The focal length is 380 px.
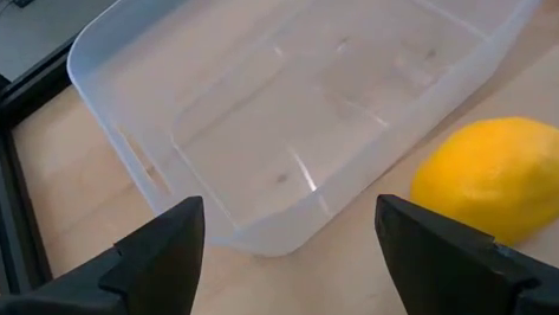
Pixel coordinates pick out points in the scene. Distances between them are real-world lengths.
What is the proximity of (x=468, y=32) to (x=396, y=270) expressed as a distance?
0.179 m

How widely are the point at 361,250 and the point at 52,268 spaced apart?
18.4 centimetres

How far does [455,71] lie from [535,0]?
0.064m

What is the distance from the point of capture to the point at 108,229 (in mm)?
228

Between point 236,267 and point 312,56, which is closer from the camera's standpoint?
point 236,267

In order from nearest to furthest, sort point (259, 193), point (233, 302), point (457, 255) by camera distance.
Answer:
point (457, 255) < point (233, 302) < point (259, 193)

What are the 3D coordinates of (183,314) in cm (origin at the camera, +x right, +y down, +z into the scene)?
(-2.2, 3.6, 8.6)

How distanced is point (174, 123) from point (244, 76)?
55 millimetres

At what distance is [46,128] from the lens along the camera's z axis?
0.907ft

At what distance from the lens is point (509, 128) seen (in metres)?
0.157

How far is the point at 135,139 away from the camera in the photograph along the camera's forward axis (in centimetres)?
25.1

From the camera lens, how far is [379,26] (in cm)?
24.0

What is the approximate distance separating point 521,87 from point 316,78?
108mm

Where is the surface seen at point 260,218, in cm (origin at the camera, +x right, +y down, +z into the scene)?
(-1.0, 3.1, 19.9)

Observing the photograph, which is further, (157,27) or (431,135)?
(157,27)

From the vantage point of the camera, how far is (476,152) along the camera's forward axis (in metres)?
0.155

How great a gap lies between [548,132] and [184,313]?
0.494ft

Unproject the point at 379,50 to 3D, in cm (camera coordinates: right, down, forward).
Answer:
(6.0, -6.4, 23.3)

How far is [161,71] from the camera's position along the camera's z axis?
0.271m

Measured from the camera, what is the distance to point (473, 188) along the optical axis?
0.152 m

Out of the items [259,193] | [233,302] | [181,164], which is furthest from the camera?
[181,164]

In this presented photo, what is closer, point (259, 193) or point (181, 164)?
point (259, 193)

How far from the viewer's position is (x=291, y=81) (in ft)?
0.786
